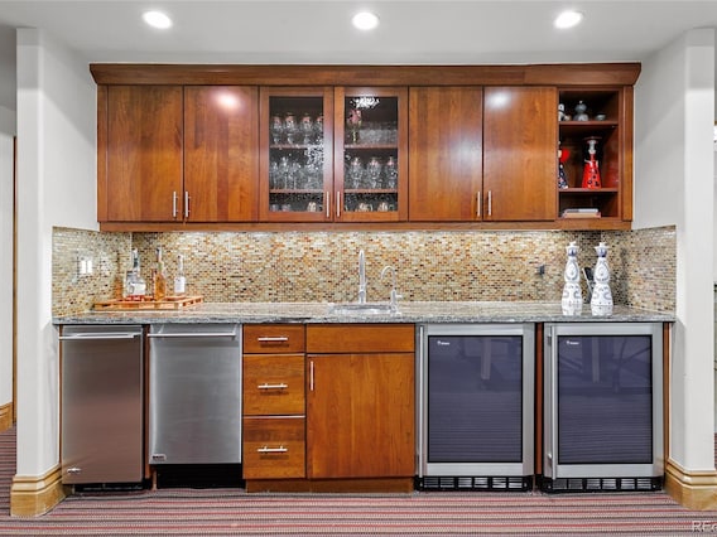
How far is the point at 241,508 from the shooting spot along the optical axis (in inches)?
100

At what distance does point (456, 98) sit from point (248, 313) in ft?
5.81

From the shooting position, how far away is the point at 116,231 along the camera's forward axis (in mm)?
3080

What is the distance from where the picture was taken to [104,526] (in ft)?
7.91

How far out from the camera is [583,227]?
118 inches

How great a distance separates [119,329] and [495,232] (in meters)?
2.37

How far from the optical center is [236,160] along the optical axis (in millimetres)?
3030

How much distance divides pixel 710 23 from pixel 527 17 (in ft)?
3.08

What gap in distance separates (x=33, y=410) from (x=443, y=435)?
2.10m

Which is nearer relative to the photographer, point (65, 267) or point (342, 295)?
point (65, 267)

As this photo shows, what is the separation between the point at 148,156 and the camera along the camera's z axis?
3.03m

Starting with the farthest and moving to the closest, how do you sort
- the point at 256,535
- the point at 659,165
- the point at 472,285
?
1. the point at 472,285
2. the point at 659,165
3. the point at 256,535

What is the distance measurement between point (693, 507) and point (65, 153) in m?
3.75

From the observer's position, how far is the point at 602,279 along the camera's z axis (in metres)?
2.90

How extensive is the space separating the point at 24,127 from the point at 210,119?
939mm

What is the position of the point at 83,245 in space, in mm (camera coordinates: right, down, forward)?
(-1600, -136, 2944)

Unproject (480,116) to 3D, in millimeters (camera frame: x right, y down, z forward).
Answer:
(735, -917, 2988)

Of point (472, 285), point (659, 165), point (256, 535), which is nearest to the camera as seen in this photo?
point (256, 535)

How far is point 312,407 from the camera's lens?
2.66m

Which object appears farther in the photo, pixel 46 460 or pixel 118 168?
pixel 118 168

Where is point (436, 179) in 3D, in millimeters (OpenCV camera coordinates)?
(471, -539, 3007)

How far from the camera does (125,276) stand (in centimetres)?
339

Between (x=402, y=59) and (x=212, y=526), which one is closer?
(x=212, y=526)
